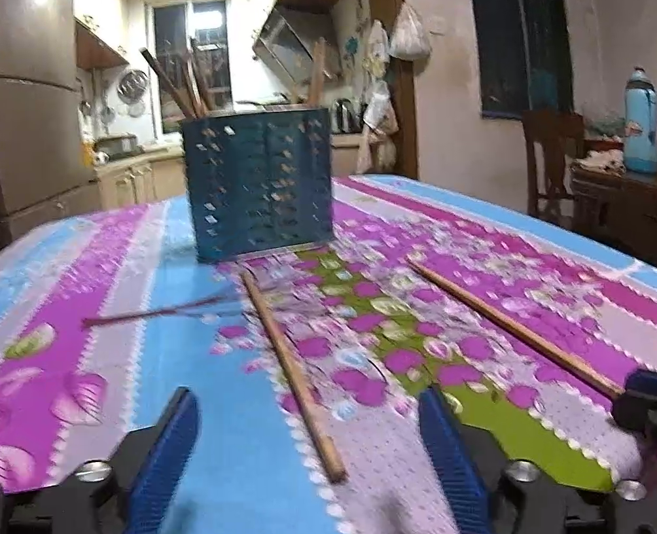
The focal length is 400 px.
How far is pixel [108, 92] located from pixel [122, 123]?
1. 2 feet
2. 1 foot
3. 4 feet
2. 1 foot
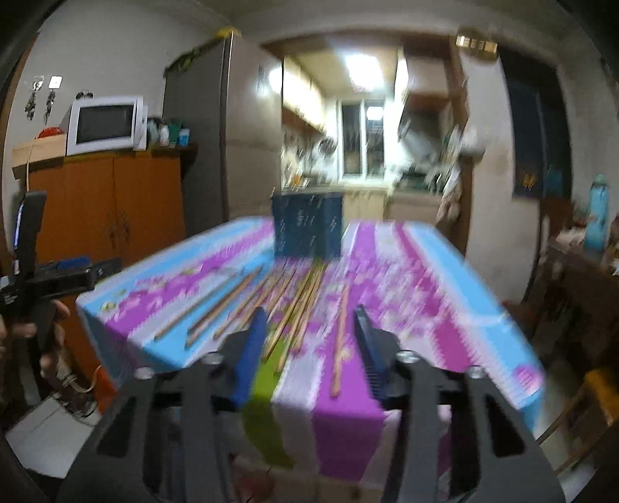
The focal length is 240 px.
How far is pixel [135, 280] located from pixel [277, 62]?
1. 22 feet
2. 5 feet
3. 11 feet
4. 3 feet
2. 5 feet
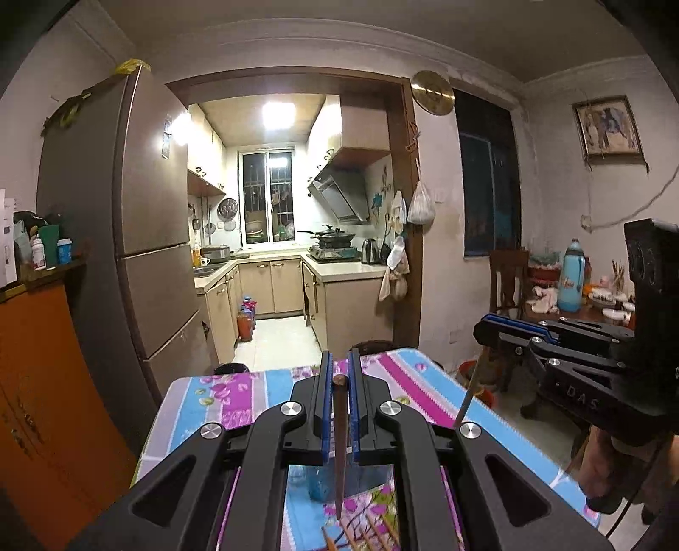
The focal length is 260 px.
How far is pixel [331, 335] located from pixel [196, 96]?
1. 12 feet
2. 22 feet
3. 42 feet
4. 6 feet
4. 6 feet
